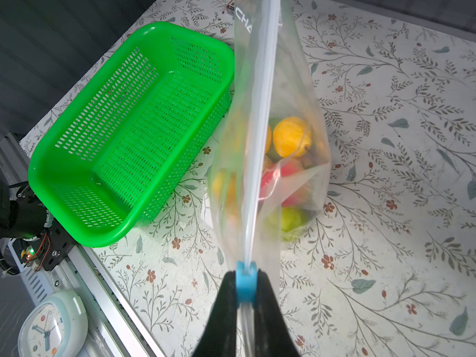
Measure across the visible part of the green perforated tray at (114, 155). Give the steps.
Physical span ≈ 36.9 cm
Edge pixels: (62, 224), (207, 36)
Span in pixels = √((207 - 62)² + (224 - 36)²) = 237 px
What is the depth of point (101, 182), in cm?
44.3
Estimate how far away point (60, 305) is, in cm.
33.5
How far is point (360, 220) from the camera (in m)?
0.32
